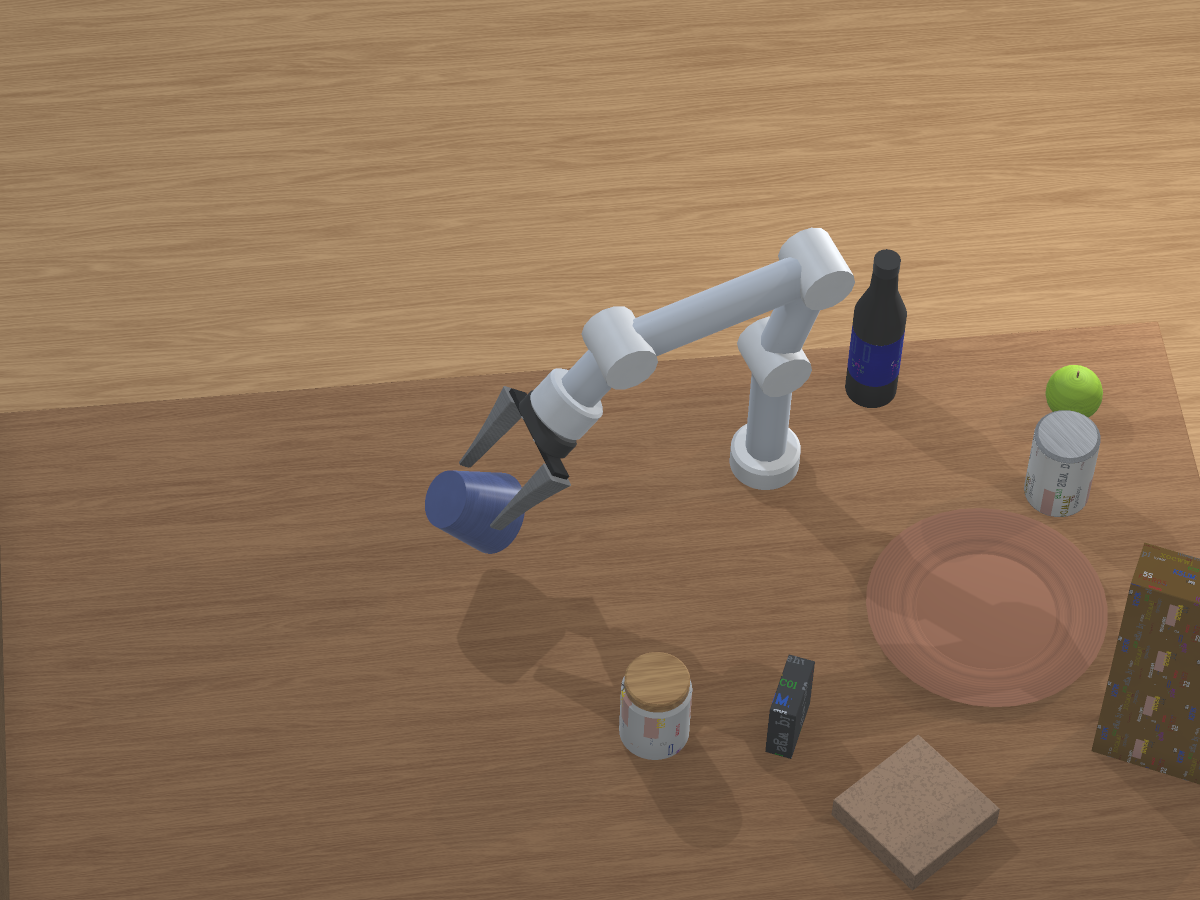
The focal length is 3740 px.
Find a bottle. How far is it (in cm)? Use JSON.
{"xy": [877, 336], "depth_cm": 422.2}
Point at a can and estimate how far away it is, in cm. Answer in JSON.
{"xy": [1062, 463], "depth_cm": 415.4}
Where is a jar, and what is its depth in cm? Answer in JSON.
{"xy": [655, 706], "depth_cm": 394.6}
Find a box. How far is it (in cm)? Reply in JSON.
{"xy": [789, 706], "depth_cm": 397.5}
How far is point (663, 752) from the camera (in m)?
4.014
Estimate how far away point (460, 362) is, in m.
5.205
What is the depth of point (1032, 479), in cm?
421.1
